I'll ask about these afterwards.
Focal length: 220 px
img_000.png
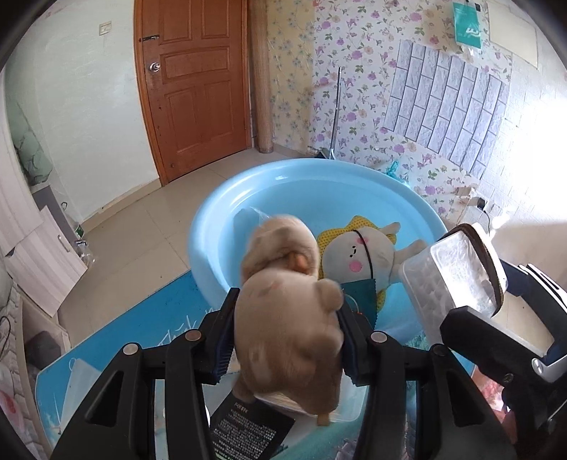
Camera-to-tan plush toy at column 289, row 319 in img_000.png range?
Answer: ~7.9 centimeters
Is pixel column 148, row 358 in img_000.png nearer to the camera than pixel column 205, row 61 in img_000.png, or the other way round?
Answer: Pixel column 148, row 358 in img_000.png
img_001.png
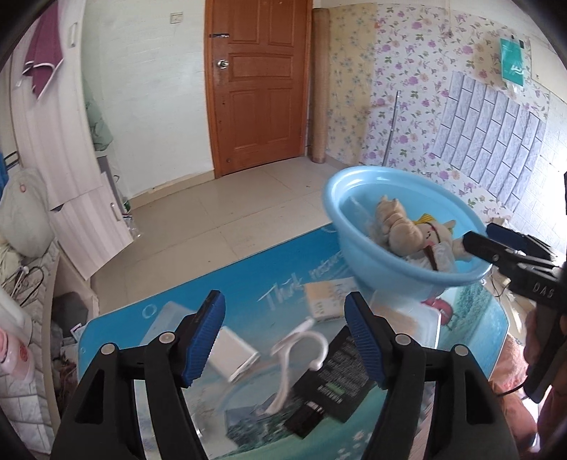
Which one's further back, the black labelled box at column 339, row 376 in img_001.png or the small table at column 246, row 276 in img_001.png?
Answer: The small table
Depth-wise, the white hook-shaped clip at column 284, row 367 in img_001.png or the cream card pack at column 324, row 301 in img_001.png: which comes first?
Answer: The white hook-shaped clip
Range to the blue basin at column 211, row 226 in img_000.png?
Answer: ~20.0 centimeters
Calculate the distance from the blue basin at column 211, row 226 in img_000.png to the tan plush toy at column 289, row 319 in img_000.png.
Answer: ~14.5 centimeters
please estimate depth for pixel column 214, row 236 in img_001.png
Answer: ~115.2 centimeters
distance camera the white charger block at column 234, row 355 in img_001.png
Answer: ~17.3 centimeters
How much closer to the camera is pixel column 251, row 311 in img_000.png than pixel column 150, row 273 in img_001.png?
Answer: 85.1 centimeters
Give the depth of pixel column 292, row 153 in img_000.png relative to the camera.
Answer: ~173.6 centimeters
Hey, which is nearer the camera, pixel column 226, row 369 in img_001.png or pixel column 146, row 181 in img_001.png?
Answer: Pixel column 226, row 369 in img_001.png
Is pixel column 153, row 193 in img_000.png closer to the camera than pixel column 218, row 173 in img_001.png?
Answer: Yes
